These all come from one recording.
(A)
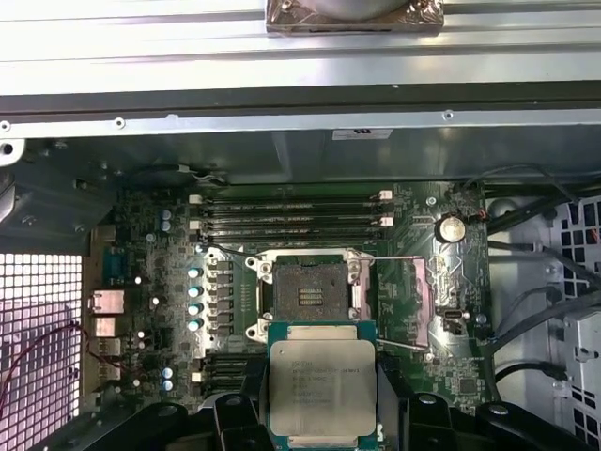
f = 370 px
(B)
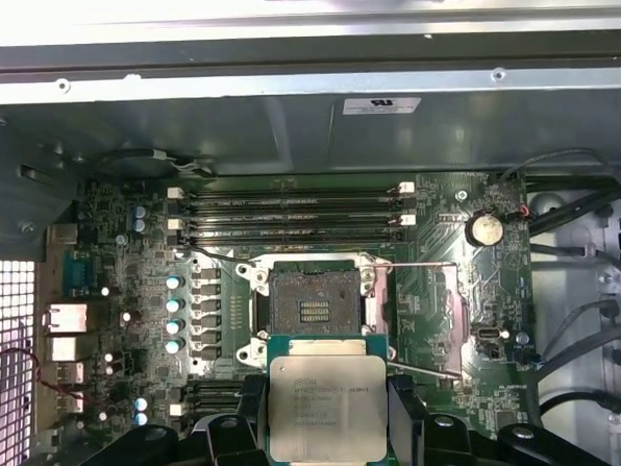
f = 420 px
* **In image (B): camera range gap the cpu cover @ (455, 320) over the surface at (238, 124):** 8 centimetres
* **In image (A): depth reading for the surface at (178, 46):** 33 centimetres
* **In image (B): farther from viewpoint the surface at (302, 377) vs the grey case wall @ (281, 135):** the grey case wall @ (281, 135)
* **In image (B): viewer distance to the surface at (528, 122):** 19 centimetres
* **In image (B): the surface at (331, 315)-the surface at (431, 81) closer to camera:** the surface at (431, 81)
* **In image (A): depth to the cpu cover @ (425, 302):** 29 centimetres
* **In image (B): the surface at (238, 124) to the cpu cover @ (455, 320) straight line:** 19 centimetres
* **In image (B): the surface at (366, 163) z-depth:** 26 centimetres
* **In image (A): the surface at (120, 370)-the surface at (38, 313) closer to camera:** the surface at (38, 313)
